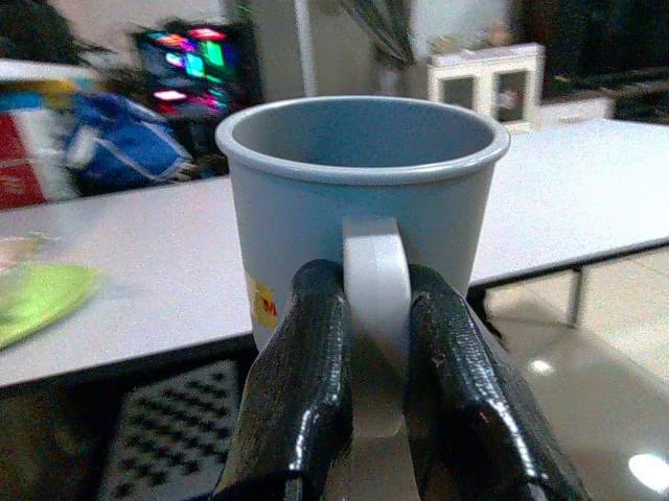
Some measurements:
(1) What's the spatial distance between the blue-grey cup at (361, 204) and the spot at (440, 328)?
(A) 11 mm
(B) 37 mm
(C) 20 mm
(D) 6 mm
Solution: (B)
(2) please estimate depth for the spot at (267, 187)
(A) 189 mm
(B) 105 mm
Solution: (B)
(3) Depth reading at the blue-grey cup at (361, 204)?
(A) 51 mm
(B) 94 mm
Solution: (B)
(4) Tell me how far into the scene the spot at (275, 240) sits, measured from the camera.
(A) 111 mm
(B) 201 mm
(C) 363 mm
(D) 656 mm
Solution: (A)
(5) What is the depth value of the spot at (109, 106)?
(A) 1016 mm
(B) 669 mm
(C) 1541 mm
Solution: (A)
(6) does the spot at (429, 349) exceed 30 mm in distance from the camera
(A) Yes
(B) No
Solution: (A)
(7) What's the camera depth reading for the spot at (440, 328)?
(A) 175 mm
(B) 107 mm
(C) 66 mm
Solution: (C)
(8) distance from camera to the spot at (132, 172)?
(A) 1026 mm
(B) 2631 mm
(C) 641 mm
(D) 1643 mm
Solution: (A)
